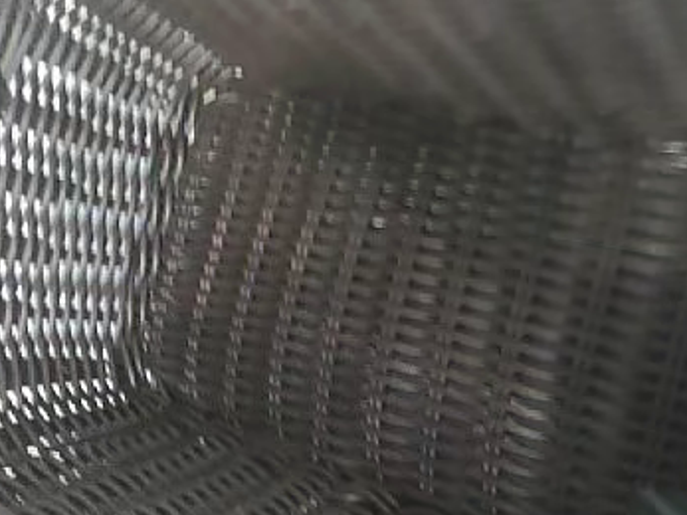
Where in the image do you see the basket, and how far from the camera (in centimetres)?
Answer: column 434, row 454, 29.5 centimetres
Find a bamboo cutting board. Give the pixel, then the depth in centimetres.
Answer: I can't spot any bamboo cutting board.
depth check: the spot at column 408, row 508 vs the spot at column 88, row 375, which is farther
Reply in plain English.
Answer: That would be the spot at column 88, row 375.
